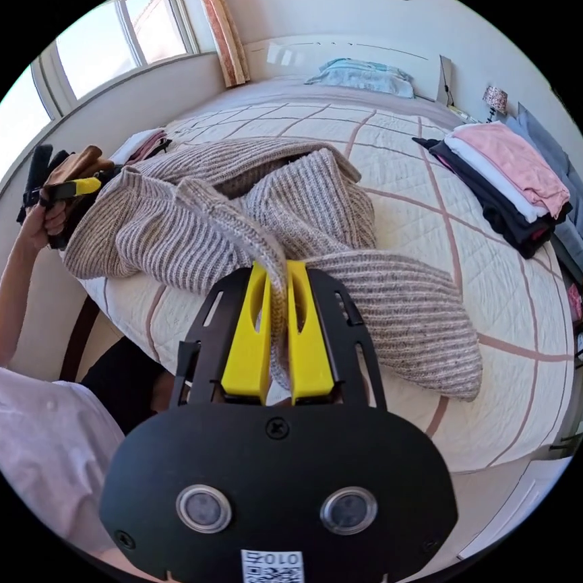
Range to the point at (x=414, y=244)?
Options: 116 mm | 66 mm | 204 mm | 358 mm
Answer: 204 mm
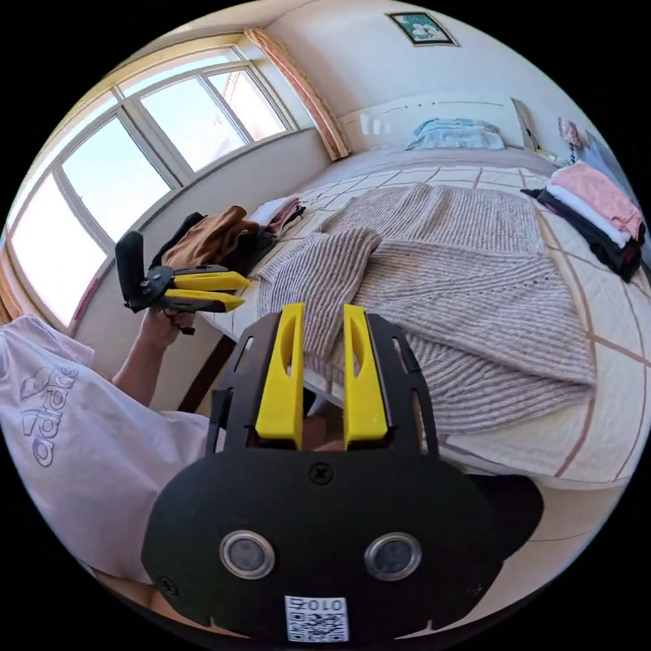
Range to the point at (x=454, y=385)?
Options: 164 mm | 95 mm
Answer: 164 mm
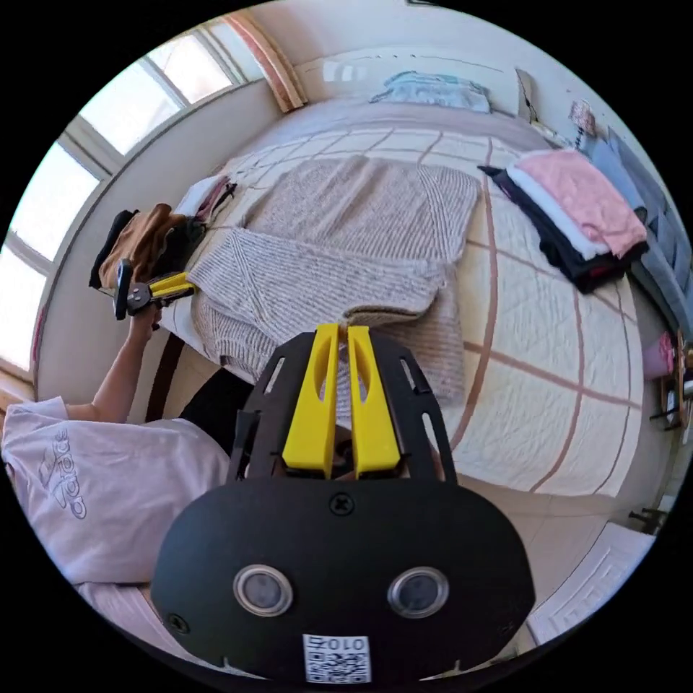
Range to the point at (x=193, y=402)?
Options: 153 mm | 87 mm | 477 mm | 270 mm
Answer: 477 mm
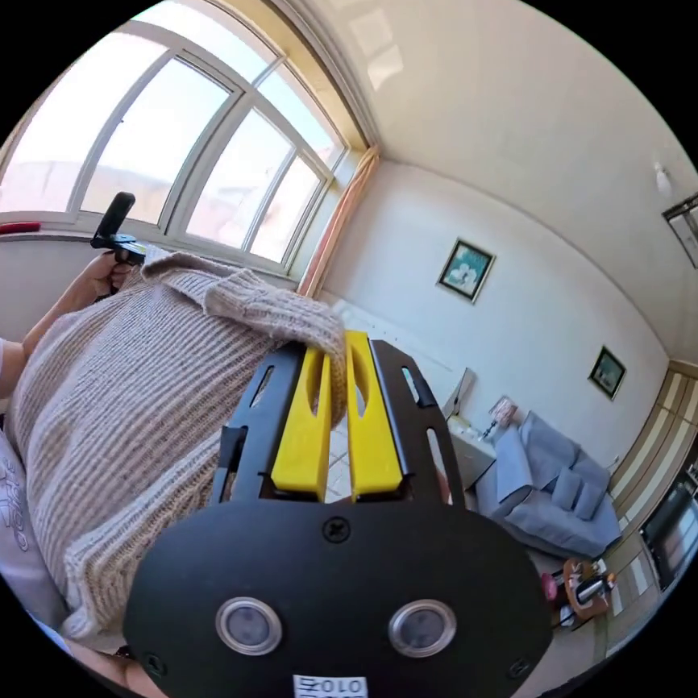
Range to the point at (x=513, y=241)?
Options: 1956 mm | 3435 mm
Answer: 1956 mm
